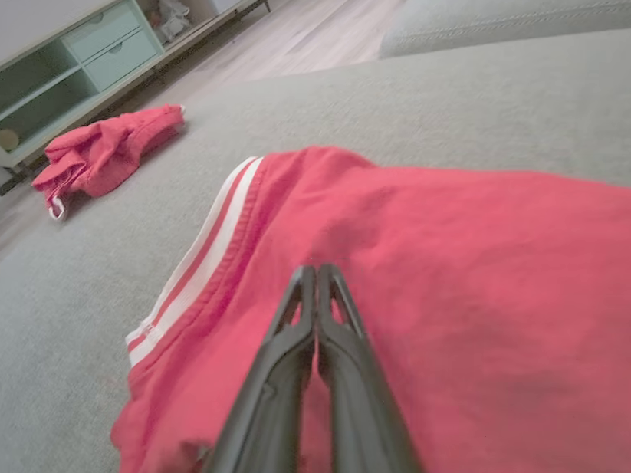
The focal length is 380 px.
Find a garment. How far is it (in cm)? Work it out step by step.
Location: (95, 153)
Edge pixels: (38, 189), (181, 112)
Size in pixels = √((181 − 38)² + (189 − 112)²) = 162 px
Physical size ≈ 18.2 cm
Depth = focal length × physical size ÷ size in pixels = 380 × 18.2 ÷ 162 = 42.7 cm
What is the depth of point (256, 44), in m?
2.177
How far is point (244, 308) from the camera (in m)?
0.152
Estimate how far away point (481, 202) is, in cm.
12.2
